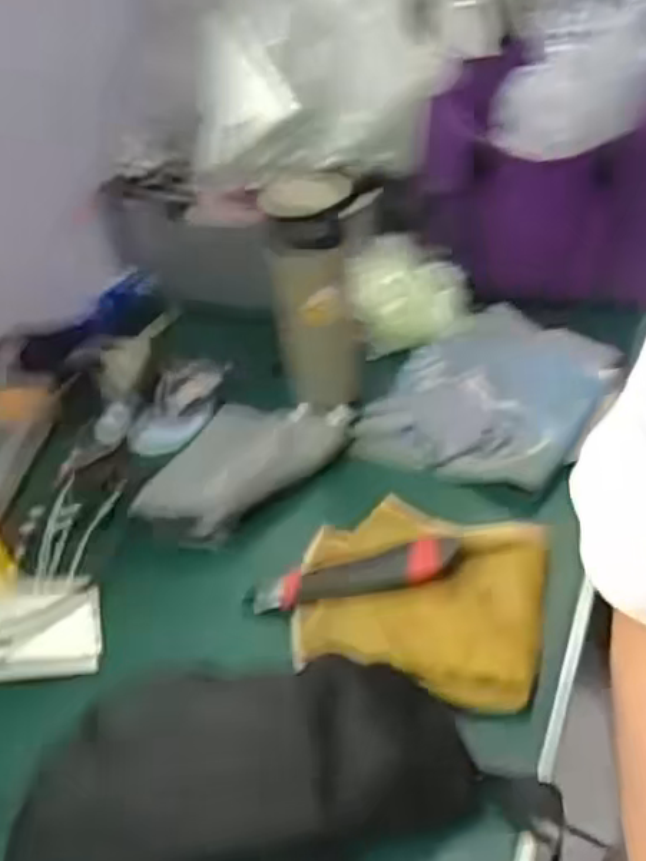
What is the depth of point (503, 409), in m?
0.846
